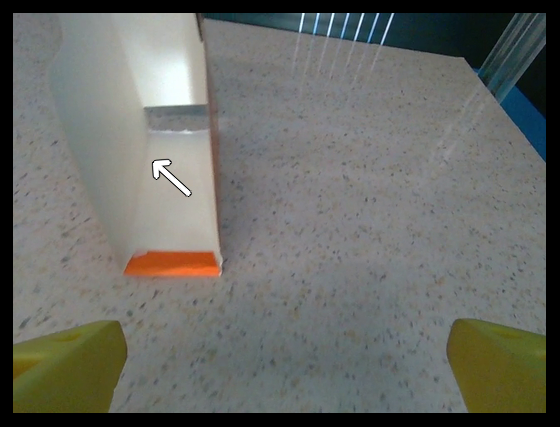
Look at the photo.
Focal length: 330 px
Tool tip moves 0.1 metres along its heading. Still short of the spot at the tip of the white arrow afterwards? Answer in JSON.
{"result": true}
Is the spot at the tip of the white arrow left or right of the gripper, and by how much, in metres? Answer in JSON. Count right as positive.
{"right_m": -0.092}
